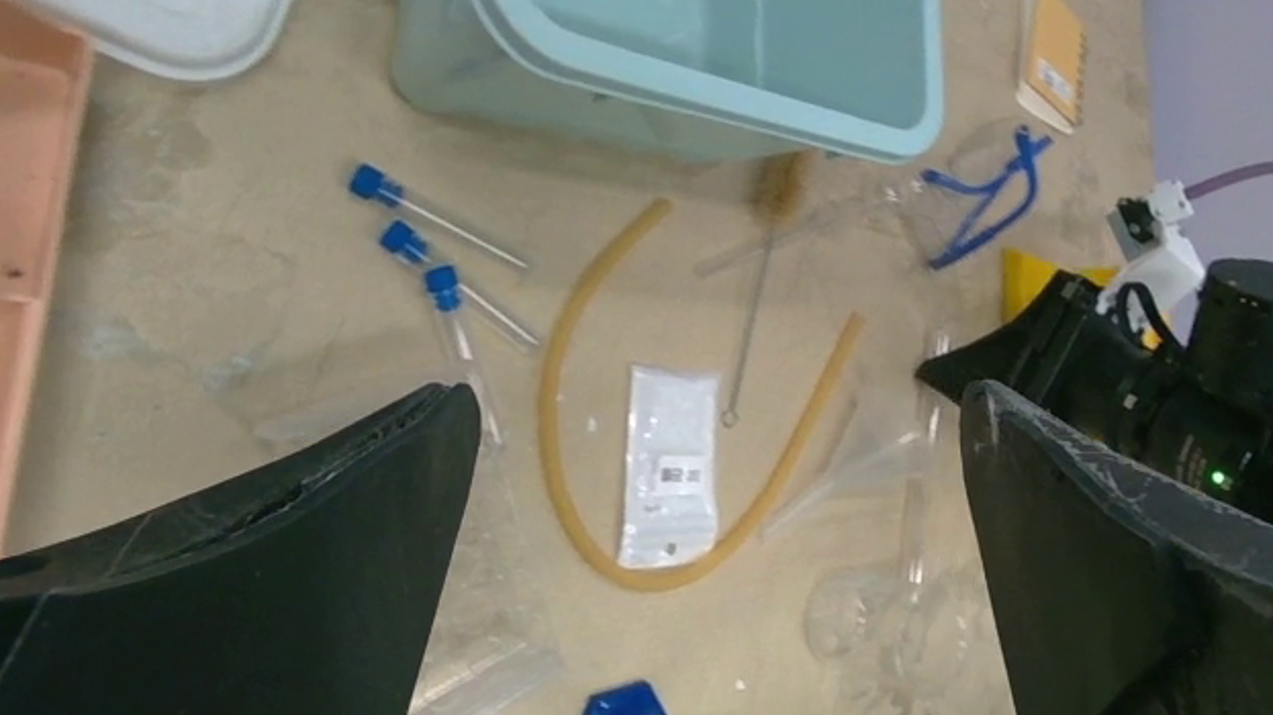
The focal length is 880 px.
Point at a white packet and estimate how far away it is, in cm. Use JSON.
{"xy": [669, 462], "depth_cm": 43.7}
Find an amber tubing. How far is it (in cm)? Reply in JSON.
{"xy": [550, 425], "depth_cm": 39.9}
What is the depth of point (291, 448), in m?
0.328
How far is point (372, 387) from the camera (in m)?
0.350
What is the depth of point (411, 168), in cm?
37.1
